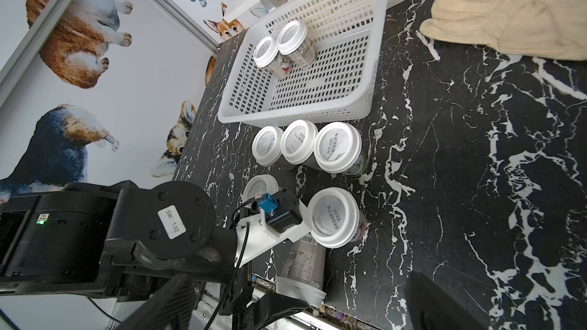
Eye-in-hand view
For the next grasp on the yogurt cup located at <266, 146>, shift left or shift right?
Should be left.
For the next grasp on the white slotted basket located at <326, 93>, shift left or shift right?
Should be right.
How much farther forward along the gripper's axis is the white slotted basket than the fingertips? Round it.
Looks like 0.41 meters.
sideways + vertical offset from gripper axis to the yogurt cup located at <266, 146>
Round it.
Shift 0.07 meters left and 0.09 meters down.
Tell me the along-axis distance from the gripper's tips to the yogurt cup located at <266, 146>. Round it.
0.32 meters forward.
